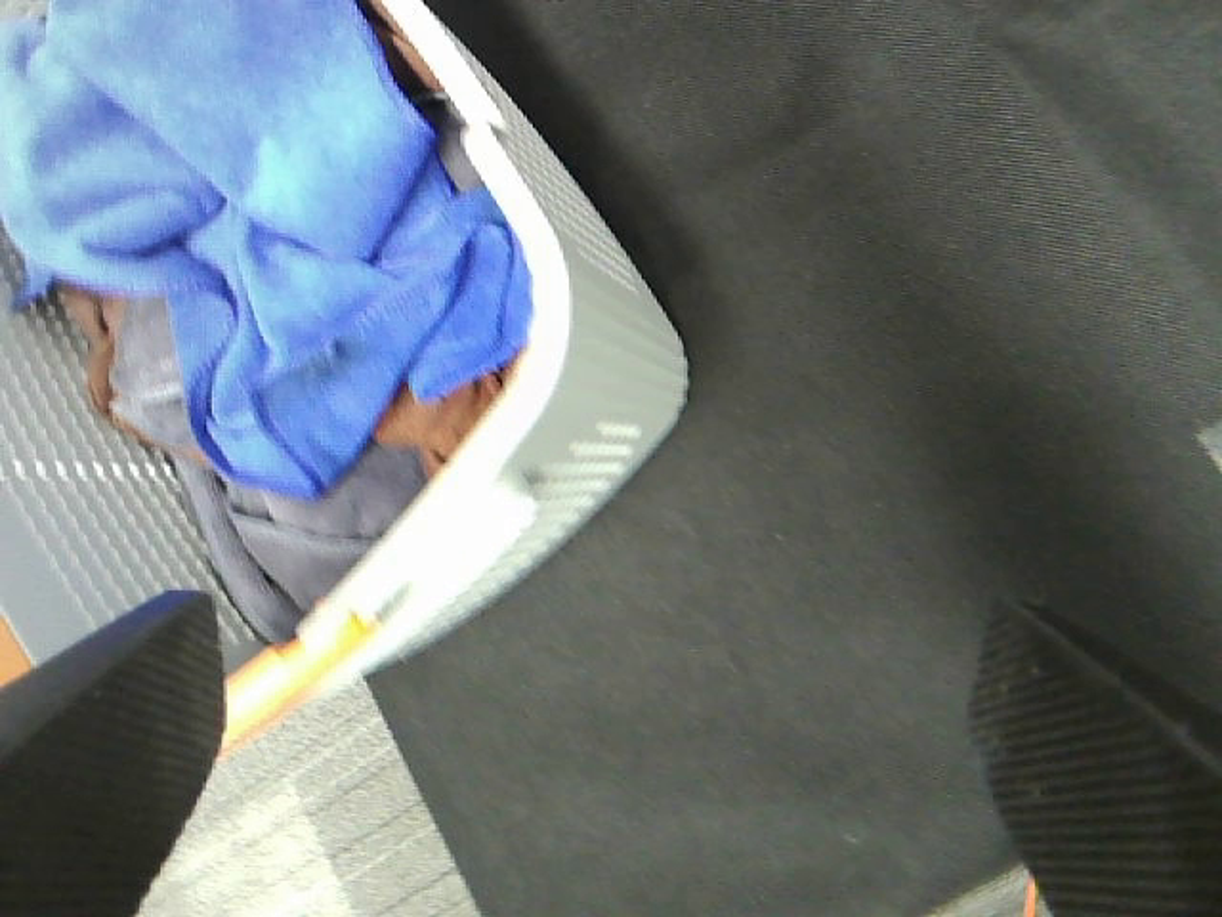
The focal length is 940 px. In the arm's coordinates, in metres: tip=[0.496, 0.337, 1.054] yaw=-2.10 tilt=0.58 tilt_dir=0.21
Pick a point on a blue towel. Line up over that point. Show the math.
Blue towel: at (222, 157)
Going straight down, the gripper lands at: (883, 530)
Offset right in the picture ≈ -0.280 m
Offset up in the picture ≈ 0.164 m
Picture right, in the arm's axes = (cos(yaw), sin(yaw)) = (cos(-2.10), sin(-2.10)) = (-0.505, -0.863)
Picture up, in the arm's axes = (-sin(yaw), cos(yaw)) = (0.863, -0.505)
Move = offset right × picture right + offset up × picture up = -0.280 × (-0.505, -0.863) + 0.164 × (0.863, -0.505) = (0.283, 0.159) m
Target = tip + move = (0.496, 0.337) + (0.283, 0.159) = (0.779, 0.496) m
Distance to move = √(0.283² + 0.159²) = 0.325 m
Lined up already (within 0.02 m)? 0.325 ≥ 0.02, so no
